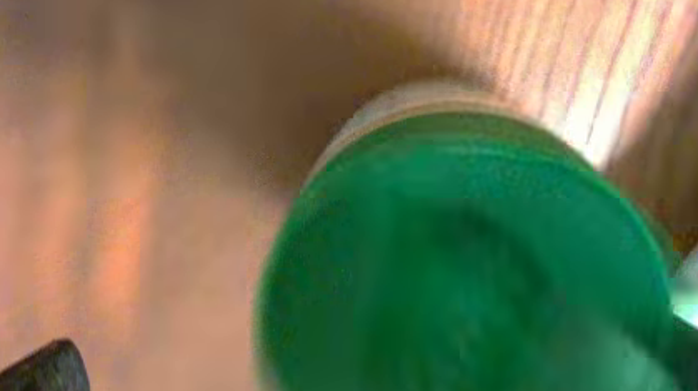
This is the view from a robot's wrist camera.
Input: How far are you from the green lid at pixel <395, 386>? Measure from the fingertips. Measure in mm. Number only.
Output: 11
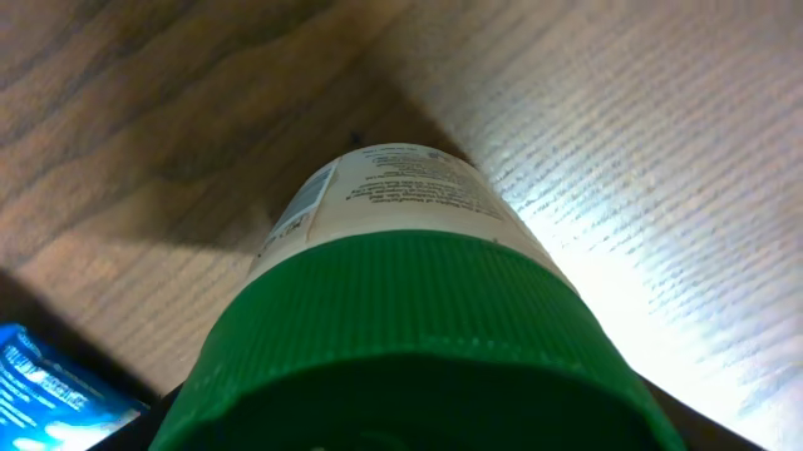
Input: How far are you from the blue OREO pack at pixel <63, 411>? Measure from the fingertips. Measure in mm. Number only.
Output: 100
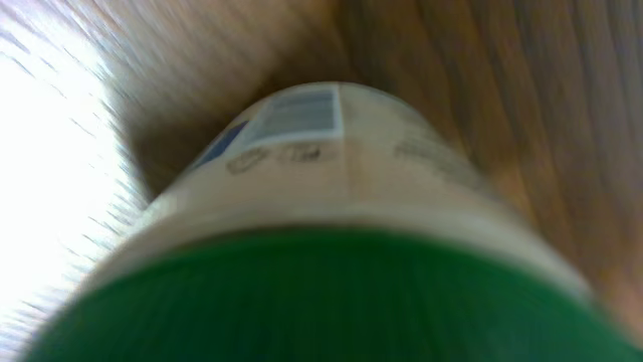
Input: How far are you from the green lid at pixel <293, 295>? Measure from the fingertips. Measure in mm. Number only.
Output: 47
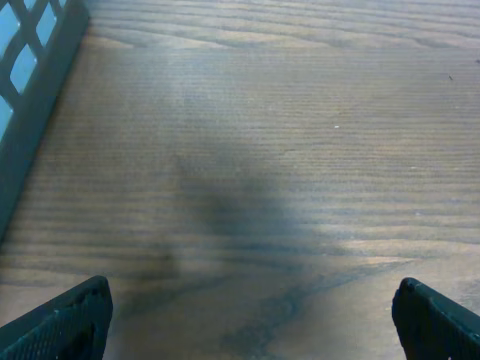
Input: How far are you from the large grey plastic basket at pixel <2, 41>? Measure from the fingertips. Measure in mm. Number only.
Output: 157
